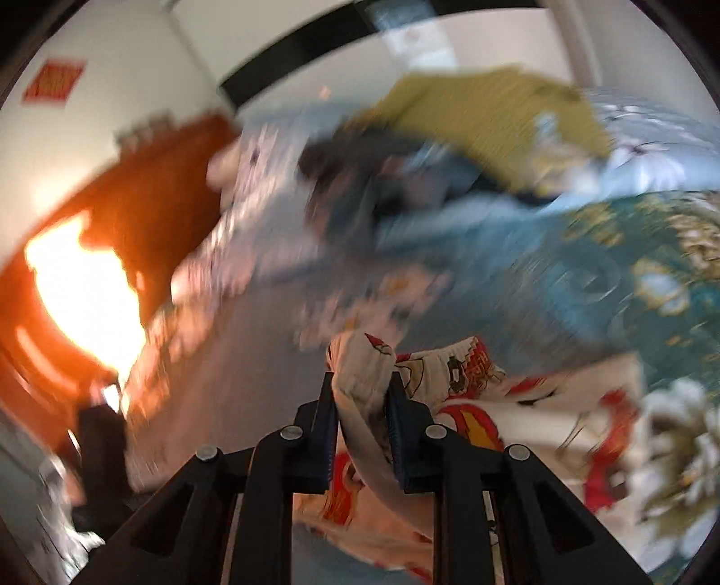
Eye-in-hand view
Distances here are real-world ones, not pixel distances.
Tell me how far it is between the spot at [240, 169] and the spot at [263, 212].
A string stretched from the spot at [240, 169] to the spot at [263, 212] would measure 37.9 cm.
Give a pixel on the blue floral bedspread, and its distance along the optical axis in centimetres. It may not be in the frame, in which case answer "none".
[585, 279], 22.1 cm
